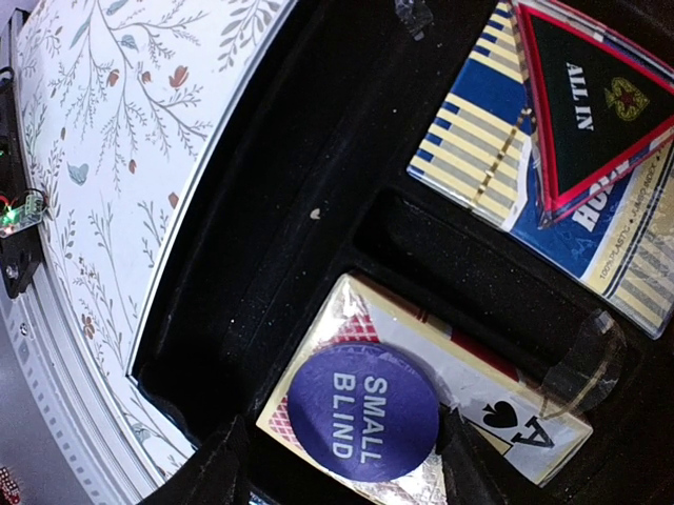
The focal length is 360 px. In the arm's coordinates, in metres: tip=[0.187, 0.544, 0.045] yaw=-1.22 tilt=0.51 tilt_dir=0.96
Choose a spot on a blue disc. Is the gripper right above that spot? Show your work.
Blue disc: pixel (363, 413)
Going straight down, the gripper lands at: (347, 428)
Error right in the image ≈ 0.004 m
Error up in the image ≈ 0.006 m
Image right, in the arm's axes = (cos(yaw), sin(yaw)) = (cos(-1.22), sin(-1.22)) = (0.344, -0.939)
Image up, in the arm's axes = (-sin(yaw), cos(yaw)) = (0.939, 0.344)
Move = error right · image right + error up · image up = 0.004 · (0.344, -0.939) + 0.006 · (0.939, 0.344) = (0.007, -0.002) m
Target = tip + move = (0.187, 0.544) + (0.007, -0.002) = (0.194, 0.542) m
Distance to move = √(0.007² + (-0.002)²) = 0.007 m
Lined up (within 0.02 m)? 0.007 < 0.02, so yes
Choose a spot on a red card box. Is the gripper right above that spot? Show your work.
Red card box: pixel (495, 416)
Going straight down, the gripper lands at: (347, 428)
Error right in the image ≈ 0.042 m
Error up in the image ≈ 0.005 m
Image right, in the arm's axes = (cos(yaw), sin(yaw)) = (cos(-1.22), sin(-1.22)) = (0.344, -0.939)
Image up, in the arm's axes = (-sin(yaw), cos(yaw)) = (0.939, 0.344)
Move = error right · image right + error up · image up = 0.042 · (0.344, -0.939) + 0.005 · (0.939, 0.344) = (0.019, -0.038) m
Target = tip + move = (0.187, 0.544) + (0.019, -0.038) = (0.206, 0.506) m
Distance to move = √(0.019² + (-0.038)²) = 0.042 m
Lined up (within 0.02 m)? 0.042 ≥ 0.02, so no
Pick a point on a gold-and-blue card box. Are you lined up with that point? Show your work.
Gold-and-blue card box: pixel (495, 158)
Going straight down, the gripper lands at: (347, 428)
Error right in the image ≈ 0.040 m
Error up in the image ≈ 0.076 m
Image right, in the arm's axes = (cos(yaw), sin(yaw)) = (cos(-1.22), sin(-1.22)) = (0.344, -0.939)
Image up, in the arm's axes = (-sin(yaw), cos(yaw)) = (0.939, 0.344)
Move = error right · image right + error up · image up = 0.040 · (0.344, -0.939) + 0.076 · (0.939, 0.344) = (0.085, -0.011) m
Target = tip + move = (0.187, 0.544) + (0.085, -0.011) = (0.272, 0.533) m
Distance to move = √(0.085² + (-0.011)²) = 0.086 m
Lined up (within 0.02 m)? 0.086 ≥ 0.02, so no
